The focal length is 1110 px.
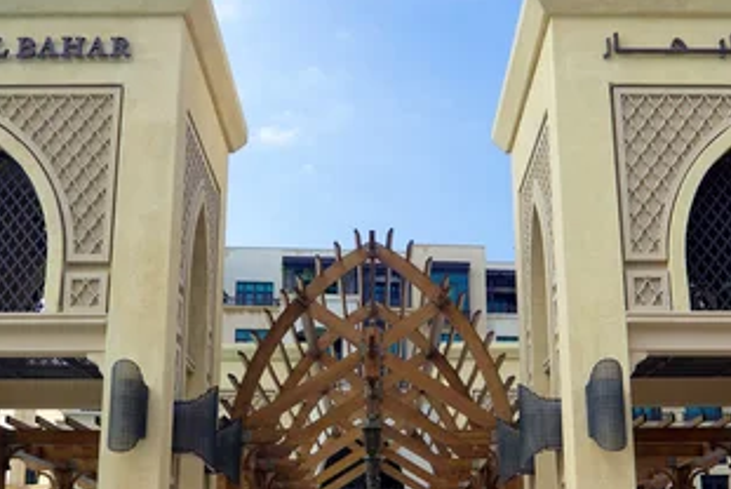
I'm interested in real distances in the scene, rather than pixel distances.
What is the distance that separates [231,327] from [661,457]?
24.1m

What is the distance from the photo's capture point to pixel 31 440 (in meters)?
14.2

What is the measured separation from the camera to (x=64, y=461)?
53.6ft

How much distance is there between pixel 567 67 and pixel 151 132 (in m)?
4.06

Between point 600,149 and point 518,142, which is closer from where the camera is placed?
point 600,149

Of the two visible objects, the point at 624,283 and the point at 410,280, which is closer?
the point at 624,283

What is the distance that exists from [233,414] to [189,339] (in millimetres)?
1009

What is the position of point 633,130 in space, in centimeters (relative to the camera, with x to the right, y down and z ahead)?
(260, -110, 1076)

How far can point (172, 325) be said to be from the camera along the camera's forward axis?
1043 centimetres

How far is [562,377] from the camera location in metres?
10.3

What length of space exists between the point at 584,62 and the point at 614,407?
3423mm

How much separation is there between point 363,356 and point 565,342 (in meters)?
3.29

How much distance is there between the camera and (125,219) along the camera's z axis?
34.1 ft

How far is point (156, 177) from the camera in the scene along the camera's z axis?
10486 millimetres

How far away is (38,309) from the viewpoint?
11.2 m

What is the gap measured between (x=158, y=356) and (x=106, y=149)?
2115mm

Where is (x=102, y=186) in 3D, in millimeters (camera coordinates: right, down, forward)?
(-2496, -544, 10594)

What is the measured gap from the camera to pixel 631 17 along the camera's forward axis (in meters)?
11.0

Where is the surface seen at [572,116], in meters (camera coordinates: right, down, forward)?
(1.98, -1.23, 10.65)

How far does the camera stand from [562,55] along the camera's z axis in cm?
1086

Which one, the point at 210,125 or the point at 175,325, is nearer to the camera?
the point at 175,325
